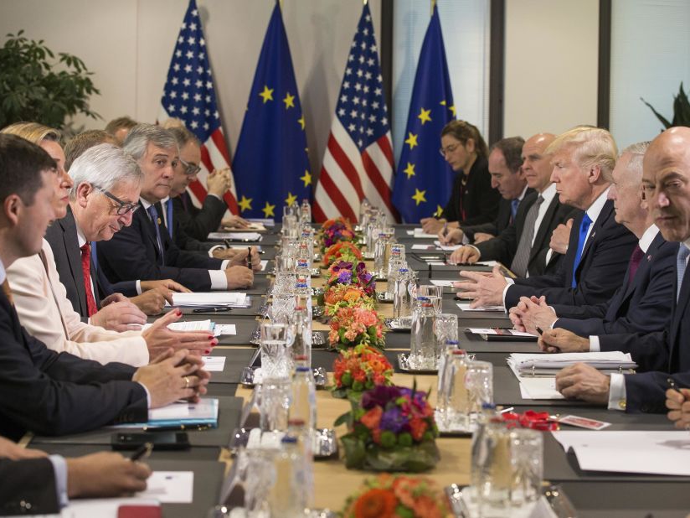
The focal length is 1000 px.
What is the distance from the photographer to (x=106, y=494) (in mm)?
1861

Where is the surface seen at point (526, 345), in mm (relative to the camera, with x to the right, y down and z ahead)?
(616, 295, 3379)

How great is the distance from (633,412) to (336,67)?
24.1ft

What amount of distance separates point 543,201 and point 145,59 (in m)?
4.70

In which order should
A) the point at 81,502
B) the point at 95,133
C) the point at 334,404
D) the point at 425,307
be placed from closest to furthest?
the point at 81,502 → the point at 334,404 → the point at 425,307 → the point at 95,133

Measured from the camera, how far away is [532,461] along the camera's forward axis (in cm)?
177

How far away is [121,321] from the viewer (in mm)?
3545

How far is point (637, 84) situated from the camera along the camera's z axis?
9544mm

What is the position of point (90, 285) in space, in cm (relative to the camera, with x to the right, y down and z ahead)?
(-96, 10, 378)

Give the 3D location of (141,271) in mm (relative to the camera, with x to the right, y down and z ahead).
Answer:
(-974, 58, 4787)

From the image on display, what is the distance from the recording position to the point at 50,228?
336cm

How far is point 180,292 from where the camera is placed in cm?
443

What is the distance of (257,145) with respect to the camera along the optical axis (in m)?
9.22

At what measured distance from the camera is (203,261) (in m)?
5.52

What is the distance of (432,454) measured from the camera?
2.04 metres

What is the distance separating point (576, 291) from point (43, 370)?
2.53 meters

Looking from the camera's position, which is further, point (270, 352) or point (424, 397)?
point (270, 352)

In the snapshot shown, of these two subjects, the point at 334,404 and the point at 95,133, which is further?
the point at 95,133

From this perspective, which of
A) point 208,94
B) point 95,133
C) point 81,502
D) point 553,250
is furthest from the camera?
point 208,94

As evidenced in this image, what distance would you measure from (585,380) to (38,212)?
141 cm

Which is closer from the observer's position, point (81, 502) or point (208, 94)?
point (81, 502)

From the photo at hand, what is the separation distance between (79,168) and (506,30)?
6505 mm

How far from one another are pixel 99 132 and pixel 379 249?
1506 mm
